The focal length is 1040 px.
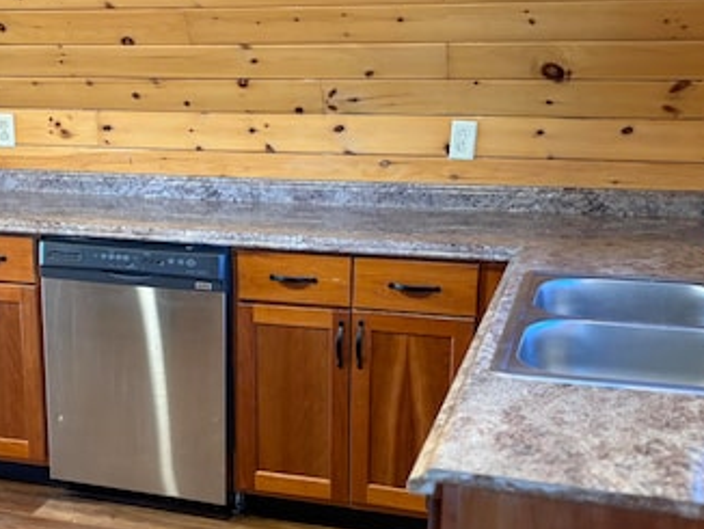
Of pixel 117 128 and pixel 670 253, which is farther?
pixel 117 128

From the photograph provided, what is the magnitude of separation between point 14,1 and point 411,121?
4.41 ft

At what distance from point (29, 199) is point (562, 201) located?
1.76 meters

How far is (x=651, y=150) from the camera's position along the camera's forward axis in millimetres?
3220

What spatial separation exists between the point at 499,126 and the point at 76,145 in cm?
145

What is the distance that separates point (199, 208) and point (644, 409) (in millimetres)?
2033

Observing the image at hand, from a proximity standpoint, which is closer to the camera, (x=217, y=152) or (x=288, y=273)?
(x=288, y=273)

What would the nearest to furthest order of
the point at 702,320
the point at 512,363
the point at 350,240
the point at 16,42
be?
the point at 512,363 → the point at 702,320 → the point at 350,240 → the point at 16,42

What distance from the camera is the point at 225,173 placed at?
349 centimetres

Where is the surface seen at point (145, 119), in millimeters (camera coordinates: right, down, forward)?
(-702, -493, 3516)

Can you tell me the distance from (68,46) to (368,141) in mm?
1040

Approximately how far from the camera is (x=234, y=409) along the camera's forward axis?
3085 millimetres

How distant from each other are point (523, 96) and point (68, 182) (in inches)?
62.2

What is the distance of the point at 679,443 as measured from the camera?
147 cm

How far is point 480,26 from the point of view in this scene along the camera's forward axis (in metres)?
3.12

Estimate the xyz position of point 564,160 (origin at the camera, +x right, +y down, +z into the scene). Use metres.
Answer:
(0.64, -0.31, 3.28)

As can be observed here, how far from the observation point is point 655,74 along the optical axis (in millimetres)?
3117

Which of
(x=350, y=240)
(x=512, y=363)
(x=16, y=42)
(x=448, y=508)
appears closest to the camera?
(x=448, y=508)

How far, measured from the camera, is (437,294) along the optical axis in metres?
2.88

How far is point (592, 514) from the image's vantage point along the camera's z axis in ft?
4.32

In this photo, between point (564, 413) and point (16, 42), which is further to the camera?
point (16, 42)

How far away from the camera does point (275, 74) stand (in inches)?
131

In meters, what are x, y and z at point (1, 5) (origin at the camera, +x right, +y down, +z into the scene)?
(-1.15, -0.85, 3.35)
